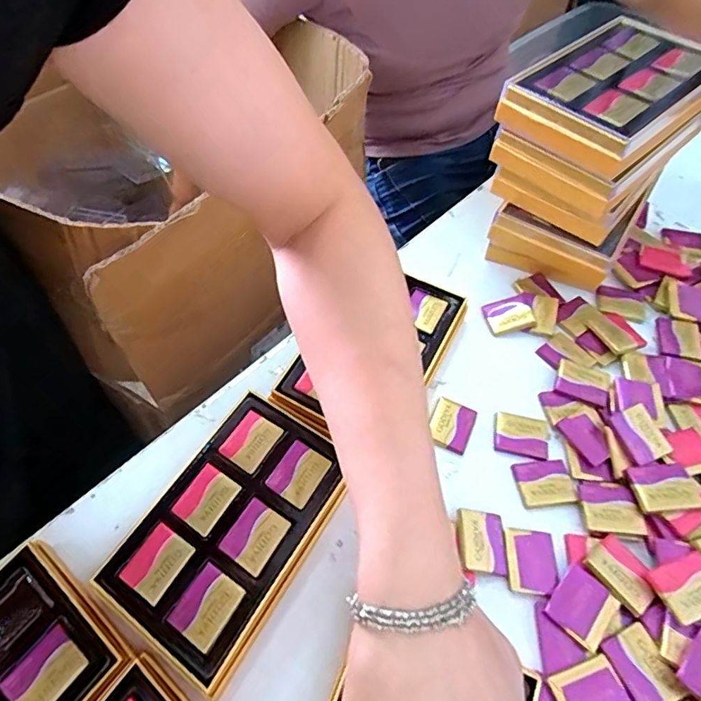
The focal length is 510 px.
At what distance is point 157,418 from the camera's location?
574 millimetres

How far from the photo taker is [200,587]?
324 millimetres

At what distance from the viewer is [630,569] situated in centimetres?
36.6

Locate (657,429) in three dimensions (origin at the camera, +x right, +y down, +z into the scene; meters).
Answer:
(0.230, 0.057, 0.414)

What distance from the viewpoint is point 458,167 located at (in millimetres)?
789

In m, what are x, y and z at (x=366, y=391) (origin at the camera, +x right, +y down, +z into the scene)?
(0.007, 0.019, 0.251)

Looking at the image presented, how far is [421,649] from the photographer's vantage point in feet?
0.720

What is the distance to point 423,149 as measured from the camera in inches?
32.03

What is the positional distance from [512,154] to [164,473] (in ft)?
1.266

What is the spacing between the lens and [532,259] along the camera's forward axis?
49.3 cm

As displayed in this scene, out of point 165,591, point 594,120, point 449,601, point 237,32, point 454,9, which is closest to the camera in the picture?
point 237,32

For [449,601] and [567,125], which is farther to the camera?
[567,125]

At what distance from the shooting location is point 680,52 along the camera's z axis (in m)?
0.437

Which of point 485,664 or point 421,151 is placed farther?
point 421,151

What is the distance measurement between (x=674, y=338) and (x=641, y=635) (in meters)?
0.245

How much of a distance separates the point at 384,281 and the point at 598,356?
0.278 m

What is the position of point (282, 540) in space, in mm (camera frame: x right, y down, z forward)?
(-45, 123, 343)

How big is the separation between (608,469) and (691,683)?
5.09 inches

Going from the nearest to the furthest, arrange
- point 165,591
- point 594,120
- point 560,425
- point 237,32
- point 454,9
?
point 237,32 < point 165,591 < point 594,120 < point 560,425 < point 454,9

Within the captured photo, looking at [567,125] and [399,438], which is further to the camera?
[567,125]

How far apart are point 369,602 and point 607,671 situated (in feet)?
0.655

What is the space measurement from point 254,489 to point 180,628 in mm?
90

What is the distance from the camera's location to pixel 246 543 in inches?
13.31
